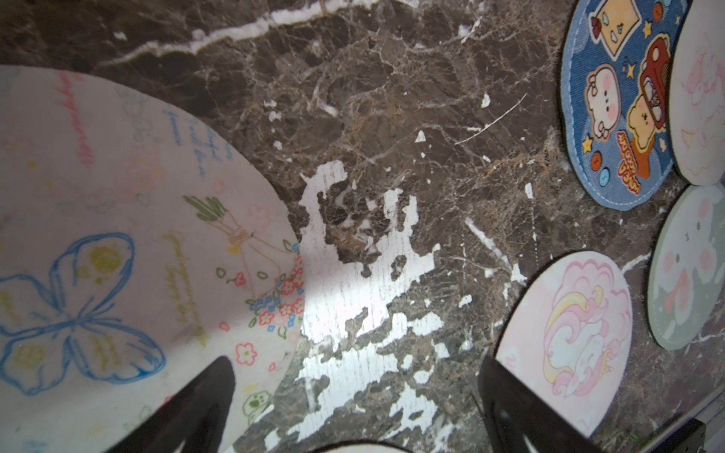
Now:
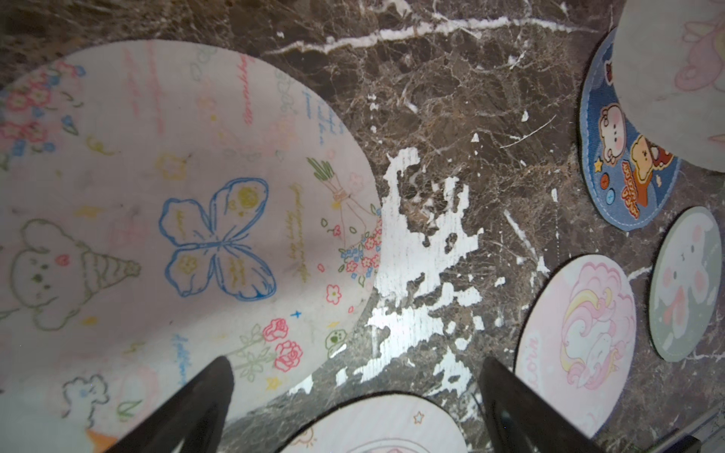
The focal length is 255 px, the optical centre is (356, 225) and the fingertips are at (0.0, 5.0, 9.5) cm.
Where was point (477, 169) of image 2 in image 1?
[426, 175]
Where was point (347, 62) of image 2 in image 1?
[227, 62]
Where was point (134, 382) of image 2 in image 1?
out of view
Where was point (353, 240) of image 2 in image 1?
[264, 287]
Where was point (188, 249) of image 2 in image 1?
[28, 336]
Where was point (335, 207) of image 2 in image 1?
[233, 251]
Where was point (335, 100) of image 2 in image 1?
[217, 114]
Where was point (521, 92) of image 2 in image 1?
[479, 71]
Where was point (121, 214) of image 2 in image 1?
out of view
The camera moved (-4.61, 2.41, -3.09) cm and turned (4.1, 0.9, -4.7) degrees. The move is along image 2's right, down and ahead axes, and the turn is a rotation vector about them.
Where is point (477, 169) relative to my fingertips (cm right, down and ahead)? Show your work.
Same point in image 1: (426, 175)
Lens distortion: small
Without the rotation = (426, 175) rotated by (-4.1, -0.9, 4.7) degrees = (424, 199)
Shift in x = 424 - 477 = -53 px
Pixels from centre = 424 - 356 = 68 px
Depth = (focal length · move right - pixels from centre · move ahead) / shift = (255 · (-4.61) - 68 · (-3.09)) / (-53) = (-1175.55 - (-210.12)) / (-53) = -965.43 / (-53) = 18.2 cm
Right of the camera ≈ 8.7 cm
Down from the camera ≈ -3.7 cm
From the fingertips = (right, down, depth) - fingertips = (8.7, -3.7, 18.2) - (0.0, 5.0, 9.5) = (8.7, -8.7, 8.7) cm
Would closing now pinch that exact spot? no
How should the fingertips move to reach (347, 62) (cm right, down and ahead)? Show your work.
Same point in image 1: (227, 62)
Lens distortion: small
Without the rotation = (227, 62) rotated by (-4.1, -0.9, 4.7) degrees = (240, 76)
Shift in x = 240 - 347 = -107 px
Pixels from centre = 240 - 356 = -116 px
Depth = (focal length · move right - pixels from centre · move ahead) / shift = (255 · (-4.61) - (-116) · (-3.09)) / (-107) = (-1175.55 - 358.44) / (-107) = -1533.99 / (-107) = 14.3 cm
Right of the camera ≈ -0.5 cm
Down from the camera ≈ -8.5 cm
From the fingertips = (right, down, depth) - fingertips = (-0.5, -8.5, 14.3) - (0.0, 5.0, 9.5) = (-0.5, -13.5, 4.8) cm
Would closing now pinch that exact spot? no
